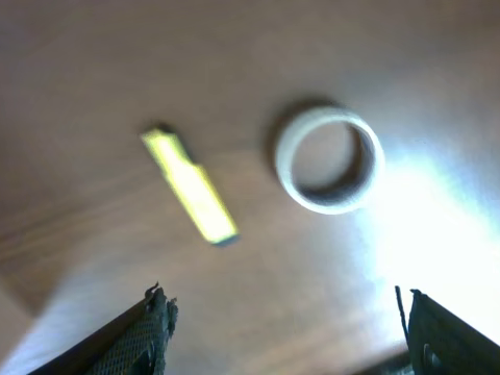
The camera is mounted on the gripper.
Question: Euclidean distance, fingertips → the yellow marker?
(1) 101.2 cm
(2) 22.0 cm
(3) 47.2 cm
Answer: (2)

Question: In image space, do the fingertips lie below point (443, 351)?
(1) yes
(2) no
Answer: (2)

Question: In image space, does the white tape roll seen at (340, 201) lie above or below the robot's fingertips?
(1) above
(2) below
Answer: (1)

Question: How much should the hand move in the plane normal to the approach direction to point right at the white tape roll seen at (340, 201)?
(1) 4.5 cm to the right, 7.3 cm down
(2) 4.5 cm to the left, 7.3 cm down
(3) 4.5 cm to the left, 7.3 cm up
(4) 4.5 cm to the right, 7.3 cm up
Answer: (1)

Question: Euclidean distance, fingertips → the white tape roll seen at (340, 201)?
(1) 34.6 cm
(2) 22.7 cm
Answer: (2)

